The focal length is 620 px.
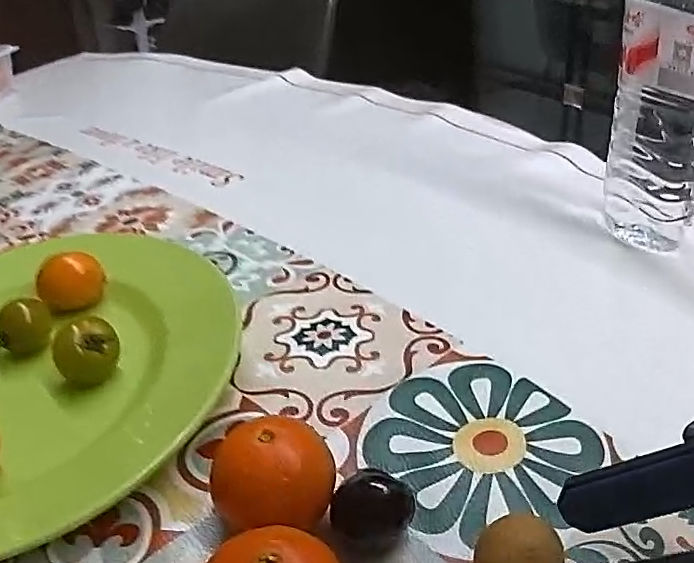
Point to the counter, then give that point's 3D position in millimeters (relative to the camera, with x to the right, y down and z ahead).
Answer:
(423,199), at (50, -55, 401)

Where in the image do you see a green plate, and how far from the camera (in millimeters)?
[153,399], 221 millimeters

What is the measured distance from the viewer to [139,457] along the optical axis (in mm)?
188

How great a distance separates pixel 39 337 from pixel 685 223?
0.37 meters

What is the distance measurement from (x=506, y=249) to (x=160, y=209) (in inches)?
8.63

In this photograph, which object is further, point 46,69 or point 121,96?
point 46,69

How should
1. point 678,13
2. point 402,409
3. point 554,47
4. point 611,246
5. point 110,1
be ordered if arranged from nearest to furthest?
point 402,409
point 678,13
point 611,246
point 554,47
point 110,1

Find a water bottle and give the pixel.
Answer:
(668,79)

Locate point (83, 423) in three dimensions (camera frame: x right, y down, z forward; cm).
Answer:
(-10.3, 5.3, 22.1)

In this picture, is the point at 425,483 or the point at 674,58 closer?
the point at 425,483

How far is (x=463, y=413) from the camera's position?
233 millimetres

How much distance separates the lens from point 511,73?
1436 millimetres

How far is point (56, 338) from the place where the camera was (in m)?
0.23

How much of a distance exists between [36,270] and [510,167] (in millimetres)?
339

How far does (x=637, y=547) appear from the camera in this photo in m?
0.18

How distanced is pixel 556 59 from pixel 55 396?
139.4 centimetres

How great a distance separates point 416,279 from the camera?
31.6cm

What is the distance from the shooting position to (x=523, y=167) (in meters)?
0.46

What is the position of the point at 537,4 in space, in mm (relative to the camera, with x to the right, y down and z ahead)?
(454, -674, 1304)

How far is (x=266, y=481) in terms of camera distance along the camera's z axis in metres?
0.17
